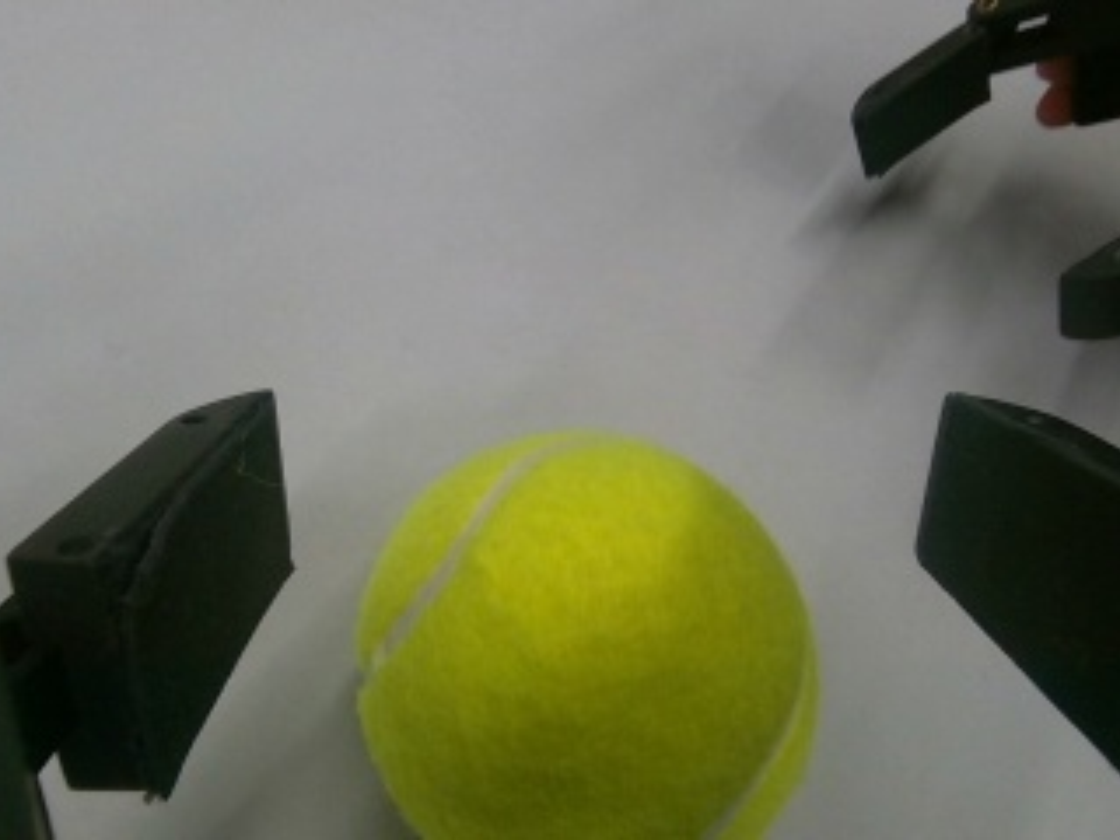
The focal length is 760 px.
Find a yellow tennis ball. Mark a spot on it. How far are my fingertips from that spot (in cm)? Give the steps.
Where the fingertips would meet: at (594, 463), depth: about 11.2 cm
Yellow tennis ball: at (589, 691), depth: about 8.2 cm
Ahead = object depth - fingertip depth = 8.2 - 11.2 = -3.0 cm
Right of the fingertips: about -0.3 cm
Down from the fingertips: about 2.3 cm
Distance = sqrt(ahead^2 + right^2 + down^2) = sqrt((-3.0)^2 + (-0.3)^2 + 2.3^2) = 3.8 cm
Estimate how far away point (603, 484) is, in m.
0.10
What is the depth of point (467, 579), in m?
0.09
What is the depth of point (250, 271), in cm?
17.1
